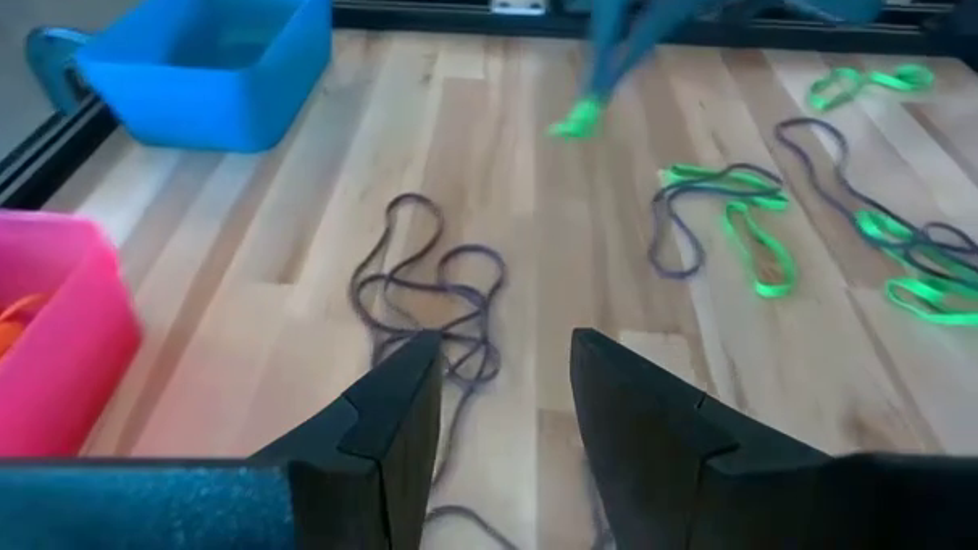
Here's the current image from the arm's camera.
Prompt: Where does the pink basket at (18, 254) sit laterally compared with the fingertips? Roughly is fine.
Response: 9 inches to the left.

Prompt: Approach-axis distance from fingertips to the pink basket, please. Roughly is fine.
Response: Something like 5 inches.

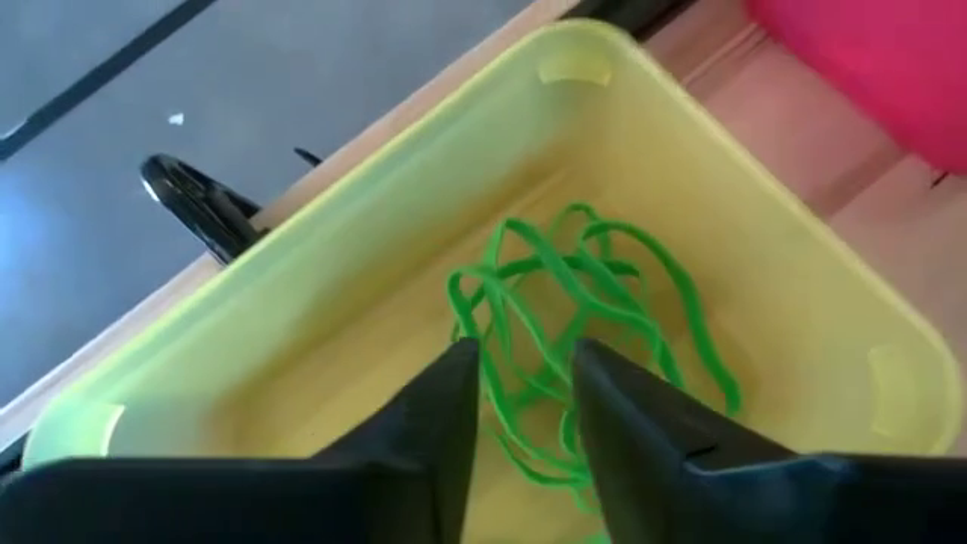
Prompt: Where does the yellow basket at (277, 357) sit laterally compared with the fingertips? Roughly is fine.
Response: 3 inches to the left.

Prompt: Approach-axis distance from fingertips to the yellow basket, please. Roughly is fine.
Response: Something like 2 inches.

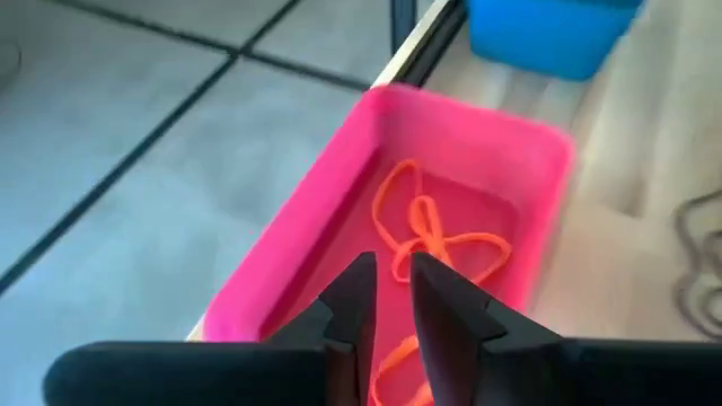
Prompt: Where does the pink basket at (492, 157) sit laterally compared with the fingertips? Roughly is fine.
Response: 3 inches to the right.

Prompt: Approach-axis distance from fingertips to the pink basket, please. Roughly is fine.
Response: Something like 5 inches.

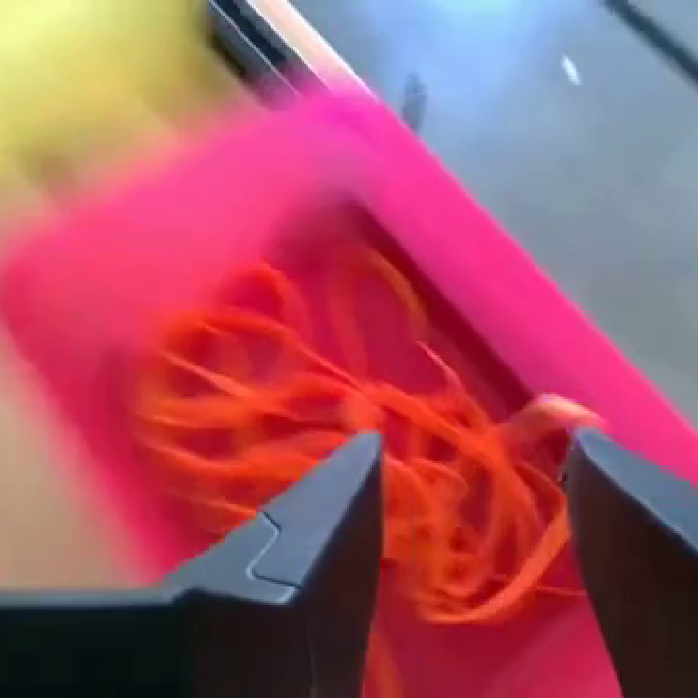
Prompt: Where does the yellow basket at (16, 80) sit laterally compared with the fingertips? Roughly is fine.
Response: 7 inches to the left.

Prompt: Approach-axis distance from fingertips to the yellow basket at (16, 80), please. Roughly is fine.
Response: Something like 7 inches.

